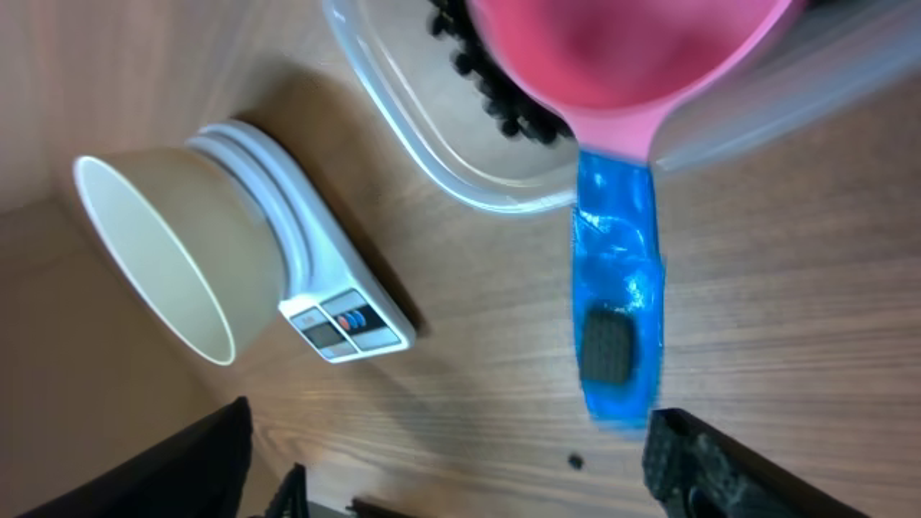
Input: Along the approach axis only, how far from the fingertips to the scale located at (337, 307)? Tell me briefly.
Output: About 10 inches along the axis.
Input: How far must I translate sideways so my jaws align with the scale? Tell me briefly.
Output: That's 4 inches left.
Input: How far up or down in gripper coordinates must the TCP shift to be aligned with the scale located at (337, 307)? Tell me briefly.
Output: The gripper should go 5 inches down.
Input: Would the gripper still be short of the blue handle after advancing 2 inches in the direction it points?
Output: no
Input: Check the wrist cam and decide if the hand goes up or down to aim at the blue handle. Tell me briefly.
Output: Go up to aim at the blue handle.
